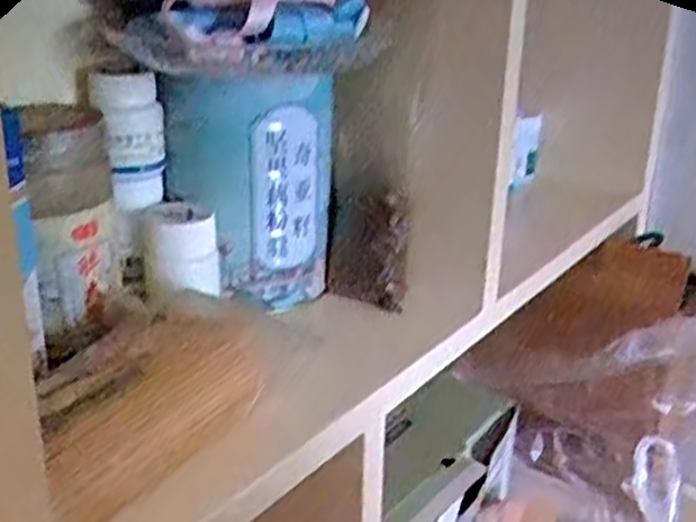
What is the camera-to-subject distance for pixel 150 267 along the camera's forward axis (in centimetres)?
43.5

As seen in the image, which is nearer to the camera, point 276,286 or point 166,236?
point 166,236

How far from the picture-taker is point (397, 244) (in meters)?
0.474

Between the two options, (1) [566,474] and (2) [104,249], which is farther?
(1) [566,474]

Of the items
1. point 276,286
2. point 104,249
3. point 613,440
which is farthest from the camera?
point 613,440

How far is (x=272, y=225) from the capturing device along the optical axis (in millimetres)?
462

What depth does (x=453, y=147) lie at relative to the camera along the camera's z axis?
460 mm

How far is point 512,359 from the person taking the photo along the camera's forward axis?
25.76 inches

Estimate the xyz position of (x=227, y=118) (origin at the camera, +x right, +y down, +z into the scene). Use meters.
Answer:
(-0.062, -0.074, 0.430)

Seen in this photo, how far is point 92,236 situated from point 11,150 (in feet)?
0.216

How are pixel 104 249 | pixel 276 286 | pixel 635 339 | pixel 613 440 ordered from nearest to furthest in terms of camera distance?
pixel 104 249 < pixel 276 286 < pixel 635 339 < pixel 613 440

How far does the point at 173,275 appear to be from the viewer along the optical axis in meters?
0.425

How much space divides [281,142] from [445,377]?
0.941 ft

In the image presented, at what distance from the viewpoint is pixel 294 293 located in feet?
1.573

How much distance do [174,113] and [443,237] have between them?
16.8 centimetres

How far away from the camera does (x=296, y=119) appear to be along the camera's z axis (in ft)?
1.470

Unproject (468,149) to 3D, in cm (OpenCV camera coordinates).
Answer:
(6.6, -6.1, 45.3)

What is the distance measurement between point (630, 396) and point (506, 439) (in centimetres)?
13.0

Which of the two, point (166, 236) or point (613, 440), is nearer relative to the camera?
point (166, 236)

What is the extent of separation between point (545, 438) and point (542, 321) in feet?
0.342

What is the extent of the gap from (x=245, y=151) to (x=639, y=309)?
1.160 feet

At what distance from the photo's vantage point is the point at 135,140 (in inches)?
17.17

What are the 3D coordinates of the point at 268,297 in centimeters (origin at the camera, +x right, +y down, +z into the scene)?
(-4.5, 2.1, 47.4)
